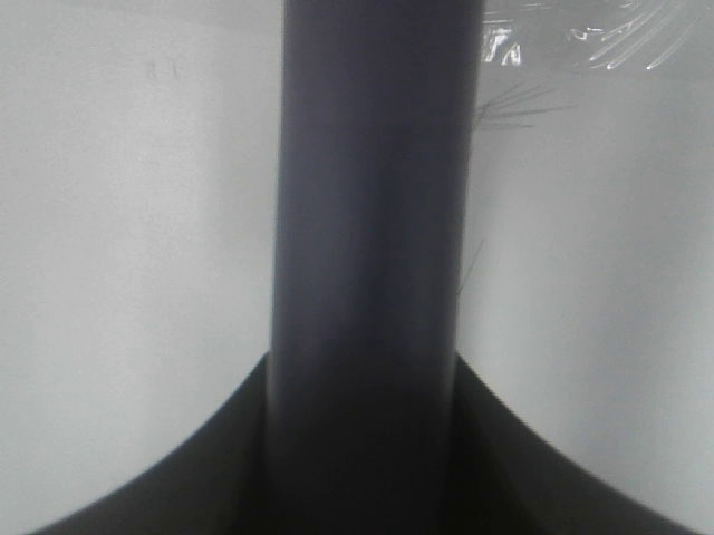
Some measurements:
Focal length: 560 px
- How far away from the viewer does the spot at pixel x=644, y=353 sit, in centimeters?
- about 22.0 cm
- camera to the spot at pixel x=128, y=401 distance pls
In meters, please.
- about 0.204 m
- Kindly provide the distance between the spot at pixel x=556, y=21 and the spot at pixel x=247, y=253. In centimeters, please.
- about 12.7 cm
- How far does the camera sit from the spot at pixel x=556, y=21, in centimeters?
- about 18.1 cm
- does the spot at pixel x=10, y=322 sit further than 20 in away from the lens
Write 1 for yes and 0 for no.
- 0
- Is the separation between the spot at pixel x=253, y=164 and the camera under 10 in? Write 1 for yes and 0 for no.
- 1
